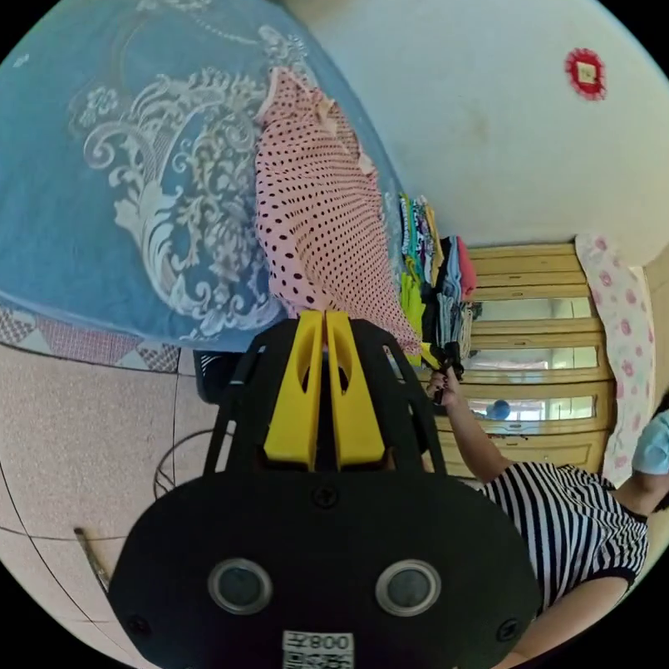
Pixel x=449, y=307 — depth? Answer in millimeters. approx. 1288 mm
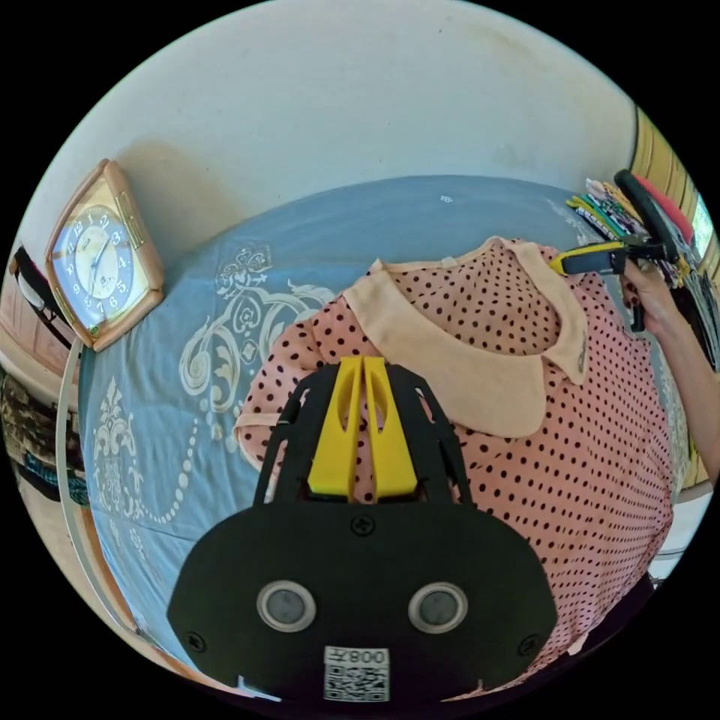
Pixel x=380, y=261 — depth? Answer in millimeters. approx. 237 mm
